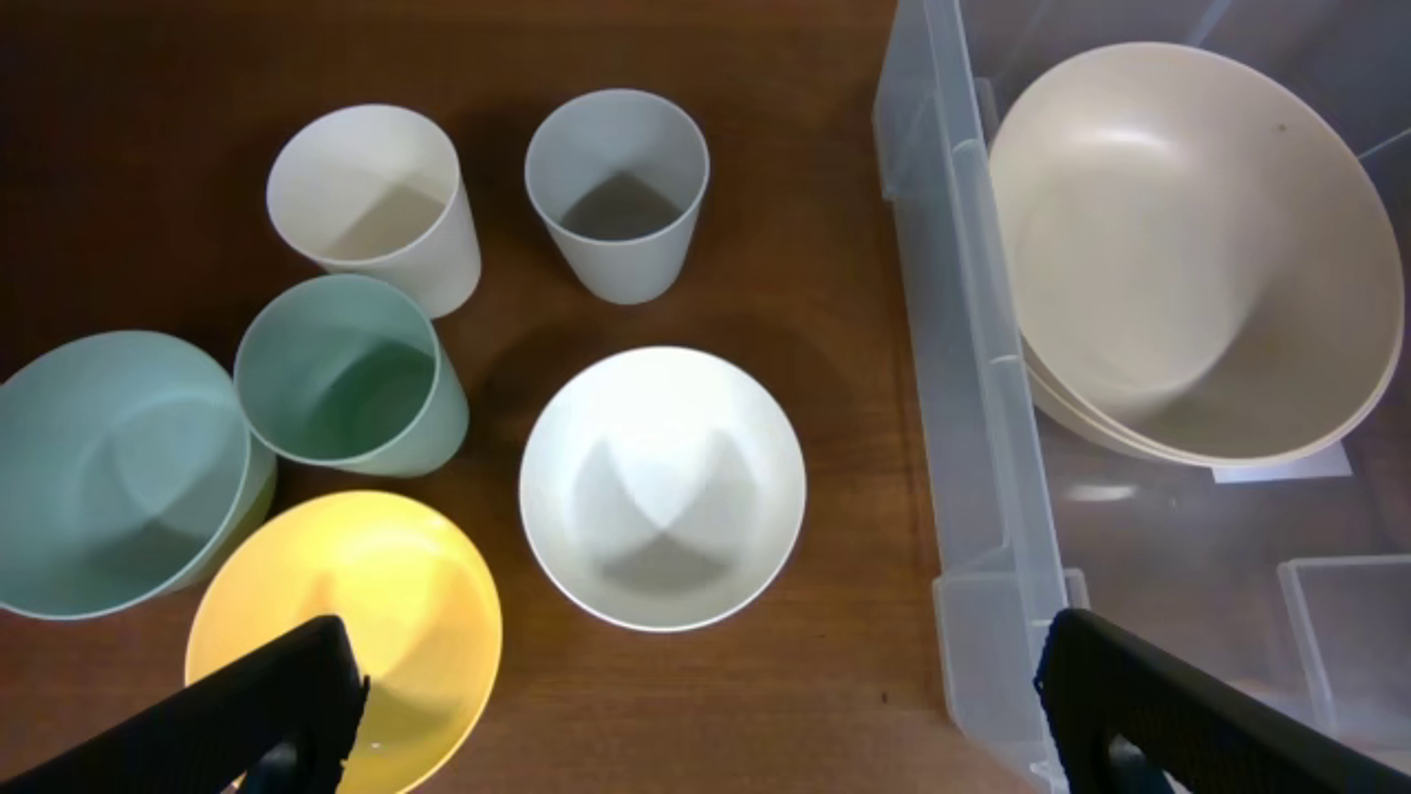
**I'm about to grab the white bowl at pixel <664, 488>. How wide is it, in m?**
~0.122 m

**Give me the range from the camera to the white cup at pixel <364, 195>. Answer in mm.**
~340 mm

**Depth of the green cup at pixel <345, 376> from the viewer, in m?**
~0.334 m

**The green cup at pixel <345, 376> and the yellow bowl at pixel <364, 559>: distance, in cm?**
~8.5 cm

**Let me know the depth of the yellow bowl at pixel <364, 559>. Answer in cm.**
~32.6 cm

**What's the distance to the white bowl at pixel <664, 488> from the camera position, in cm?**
~34.5 cm

